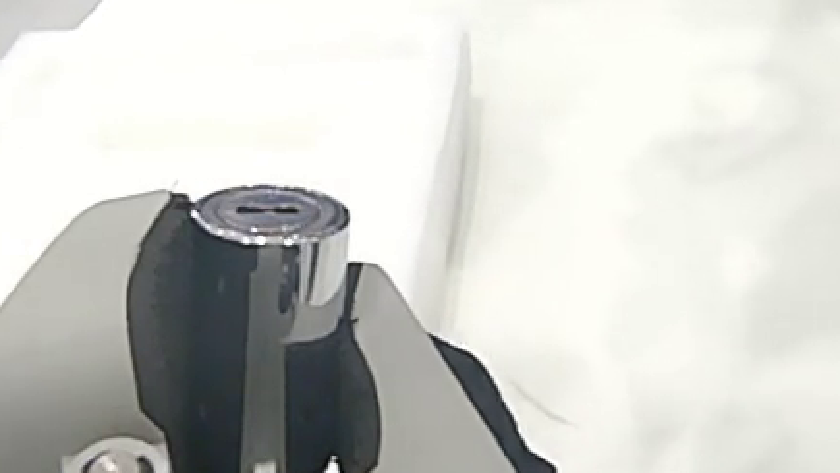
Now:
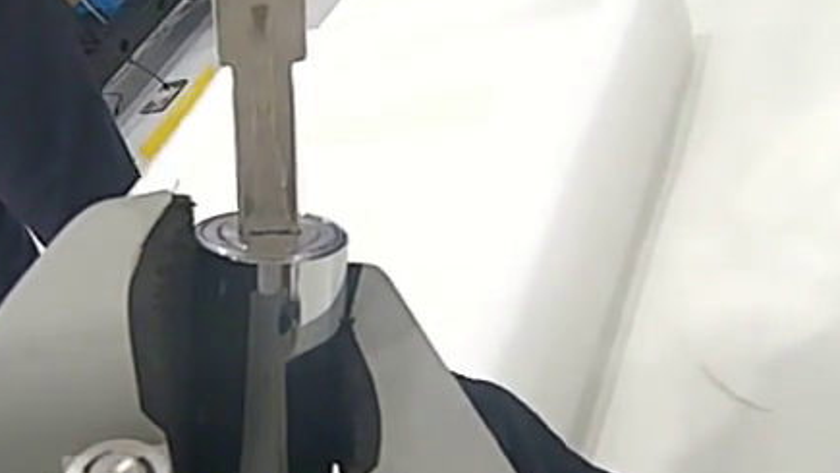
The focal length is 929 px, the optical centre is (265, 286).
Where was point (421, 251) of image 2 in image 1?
hidden
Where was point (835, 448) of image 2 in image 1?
[633, 455]
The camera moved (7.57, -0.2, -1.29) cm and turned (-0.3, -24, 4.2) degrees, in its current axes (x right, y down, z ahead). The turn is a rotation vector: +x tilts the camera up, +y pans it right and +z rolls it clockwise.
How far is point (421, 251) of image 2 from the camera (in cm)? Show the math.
In image 1: hidden, so can't triangulate
Estimated depth ≈ 28.7 cm
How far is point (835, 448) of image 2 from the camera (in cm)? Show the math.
In image 1: (633, 455)
Lens distortion: too large to triangulate
Estimated depth ≈ 21.2 cm
